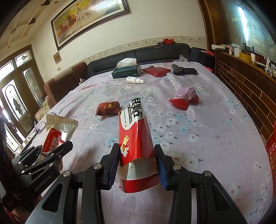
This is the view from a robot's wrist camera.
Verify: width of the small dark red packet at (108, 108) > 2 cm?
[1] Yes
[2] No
[1]

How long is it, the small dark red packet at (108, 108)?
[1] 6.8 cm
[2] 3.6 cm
[1]

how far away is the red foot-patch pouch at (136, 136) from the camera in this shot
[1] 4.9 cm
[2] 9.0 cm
[2]

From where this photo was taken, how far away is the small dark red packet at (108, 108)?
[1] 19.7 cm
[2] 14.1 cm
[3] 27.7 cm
[3]

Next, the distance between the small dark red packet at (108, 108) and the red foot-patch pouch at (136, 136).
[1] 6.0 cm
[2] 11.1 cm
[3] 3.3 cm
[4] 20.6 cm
[4]

